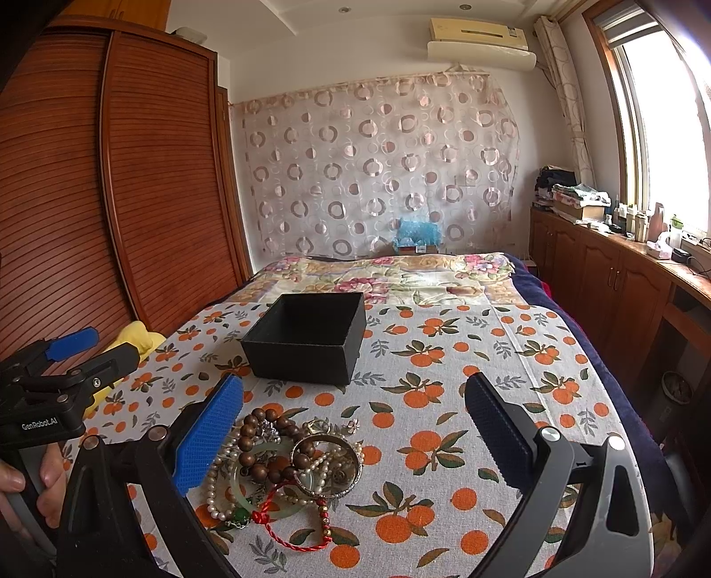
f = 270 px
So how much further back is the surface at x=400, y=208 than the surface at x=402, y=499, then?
around 1.89 metres
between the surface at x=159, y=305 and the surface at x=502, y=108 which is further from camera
the surface at x=502, y=108
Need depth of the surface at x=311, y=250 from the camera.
around 2.31 metres
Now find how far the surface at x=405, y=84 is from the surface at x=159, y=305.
around 2.14 metres
